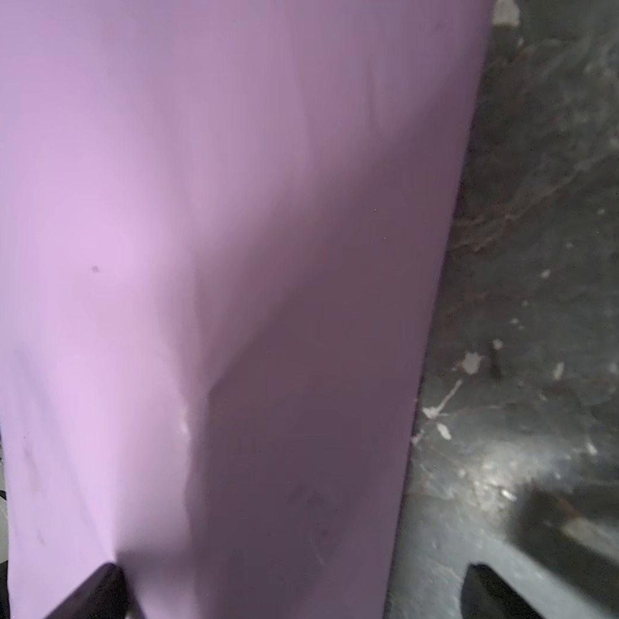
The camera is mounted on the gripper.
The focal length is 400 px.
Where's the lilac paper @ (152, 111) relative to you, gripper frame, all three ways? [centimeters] 1.8 cm left, 9.1 cm up and 0.2 cm back
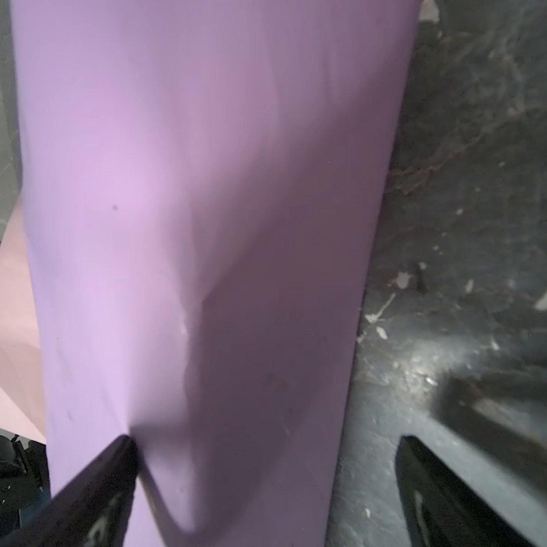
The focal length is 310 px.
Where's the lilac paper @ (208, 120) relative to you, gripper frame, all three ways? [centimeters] 1.0 cm left, 8.6 cm up and 0.4 cm back
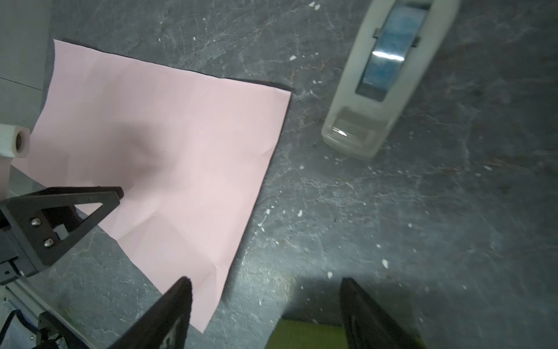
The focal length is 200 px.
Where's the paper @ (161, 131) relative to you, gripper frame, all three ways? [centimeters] 15.4 cm left, 1.0 cm up and 22.8 cm forward
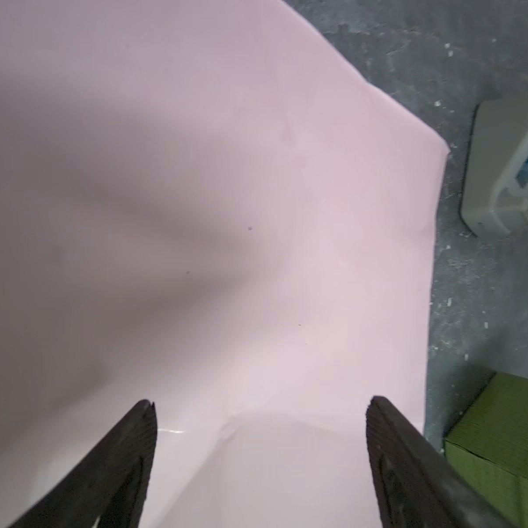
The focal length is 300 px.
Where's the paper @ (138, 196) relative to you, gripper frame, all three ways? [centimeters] 4.7 cm left, 5.3 cm up and 5.1 cm forward
